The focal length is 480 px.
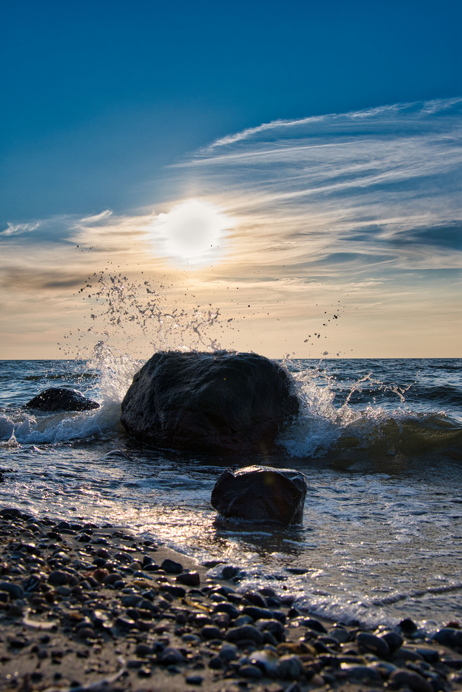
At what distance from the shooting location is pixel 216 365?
7.62m

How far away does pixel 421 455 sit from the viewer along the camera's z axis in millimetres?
7266

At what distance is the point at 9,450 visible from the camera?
7359 millimetres

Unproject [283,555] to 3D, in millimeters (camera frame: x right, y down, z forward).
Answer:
(369, 1461, 3367)

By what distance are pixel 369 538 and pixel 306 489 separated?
0.72 meters

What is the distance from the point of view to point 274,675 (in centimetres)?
192

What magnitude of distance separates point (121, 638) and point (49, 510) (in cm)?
238

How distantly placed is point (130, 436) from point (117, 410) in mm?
1279

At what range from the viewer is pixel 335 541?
3691 mm

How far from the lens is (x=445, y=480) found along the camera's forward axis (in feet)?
19.8

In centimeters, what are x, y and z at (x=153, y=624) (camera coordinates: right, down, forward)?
(-36, 131, 227)

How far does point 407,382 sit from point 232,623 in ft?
57.6

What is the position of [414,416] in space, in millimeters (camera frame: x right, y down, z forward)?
(3178, 1230, 8375)

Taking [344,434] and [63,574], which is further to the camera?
[344,434]

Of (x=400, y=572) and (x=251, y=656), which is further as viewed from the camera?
(x=400, y=572)

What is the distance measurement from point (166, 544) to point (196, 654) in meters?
1.51

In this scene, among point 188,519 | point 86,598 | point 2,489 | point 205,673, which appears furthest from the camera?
point 2,489

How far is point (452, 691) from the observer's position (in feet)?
6.25

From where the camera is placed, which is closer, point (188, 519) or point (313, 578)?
point (313, 578)

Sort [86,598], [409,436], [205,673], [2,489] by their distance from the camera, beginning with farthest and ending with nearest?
1. [409,436]
2. [2,489]
3. [86,598]
4. [205,673]

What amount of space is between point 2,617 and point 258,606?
124 centimetres

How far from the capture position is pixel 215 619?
7.56ft

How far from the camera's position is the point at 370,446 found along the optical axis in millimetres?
7629
